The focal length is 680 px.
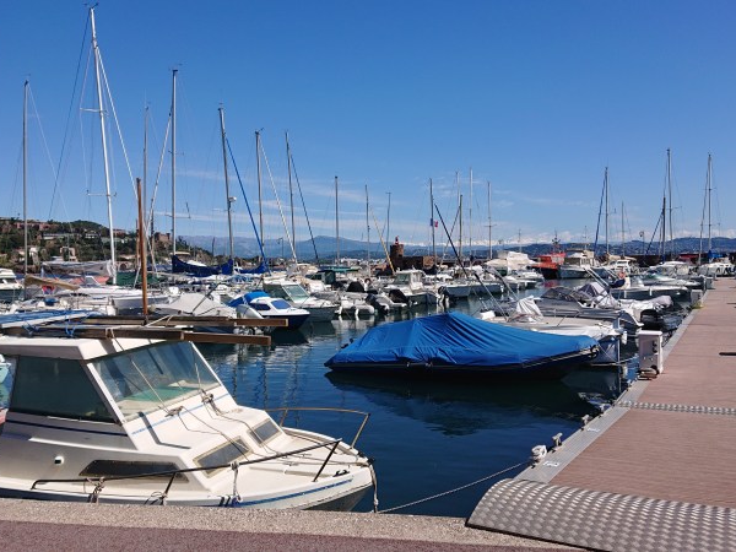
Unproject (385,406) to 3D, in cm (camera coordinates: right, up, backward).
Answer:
(53, -391, -2045)

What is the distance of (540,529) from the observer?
6278 millimetres

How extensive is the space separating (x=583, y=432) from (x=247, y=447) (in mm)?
6470

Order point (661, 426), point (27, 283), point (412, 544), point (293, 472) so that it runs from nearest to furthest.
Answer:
point (412, 544) < point (293, 472) < point (661, 426) < point (27, 283)

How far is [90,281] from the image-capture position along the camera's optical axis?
4052cm

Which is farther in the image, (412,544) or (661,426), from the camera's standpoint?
(661,426)

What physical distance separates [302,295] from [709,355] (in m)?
27.9

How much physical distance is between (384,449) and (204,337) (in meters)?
7.81

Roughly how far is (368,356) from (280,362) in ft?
21.0

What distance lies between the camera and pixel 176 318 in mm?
11003

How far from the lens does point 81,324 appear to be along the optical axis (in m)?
10.6

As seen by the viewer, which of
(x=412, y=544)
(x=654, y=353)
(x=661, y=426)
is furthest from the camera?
(x=654, y=353)

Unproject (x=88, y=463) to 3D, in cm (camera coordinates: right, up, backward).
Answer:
(-379, -254, -922)

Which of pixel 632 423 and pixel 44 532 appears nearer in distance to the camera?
pixel 44 532

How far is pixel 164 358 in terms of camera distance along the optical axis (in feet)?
35.0

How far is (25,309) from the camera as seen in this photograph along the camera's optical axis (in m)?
34.1

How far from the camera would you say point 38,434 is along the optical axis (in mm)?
9480

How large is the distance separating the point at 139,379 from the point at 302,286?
133 ft

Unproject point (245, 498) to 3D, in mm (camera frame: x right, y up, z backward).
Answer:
(-1533, -2796, -8557)

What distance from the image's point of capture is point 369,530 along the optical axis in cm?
600

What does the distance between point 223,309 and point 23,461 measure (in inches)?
1001

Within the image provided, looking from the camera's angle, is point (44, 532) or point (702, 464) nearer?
point (44, 532)

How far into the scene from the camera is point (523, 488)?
7.37 metres
